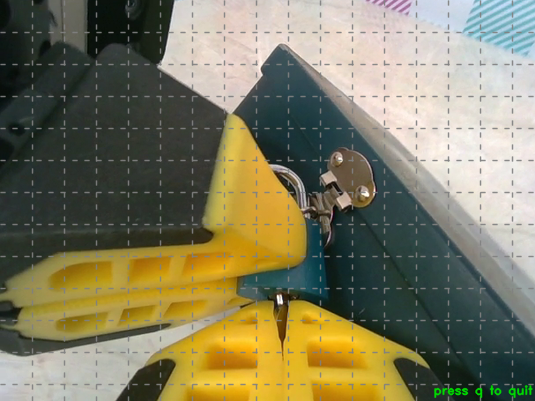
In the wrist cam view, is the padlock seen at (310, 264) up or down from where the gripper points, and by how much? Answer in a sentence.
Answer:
Looking through the wrist camera, the vertical separation between the gripper's forward line and the padlock seen at (310, 264) is 0.015 m up.
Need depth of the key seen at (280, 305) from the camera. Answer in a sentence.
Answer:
Along the camera's viewing axis, the key seen at (280, 305) is 0.086 m out.
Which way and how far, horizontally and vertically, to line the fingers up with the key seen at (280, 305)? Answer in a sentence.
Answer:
Pointing the fingers straight at the key seen at (280, 305) calls for a shift of 0.001 m left and 0.009 m up.
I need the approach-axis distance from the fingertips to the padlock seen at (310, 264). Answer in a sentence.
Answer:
Along the tool axis, the padlock seen at (310, 264) sits beyond the tool tip by 0.005 m.
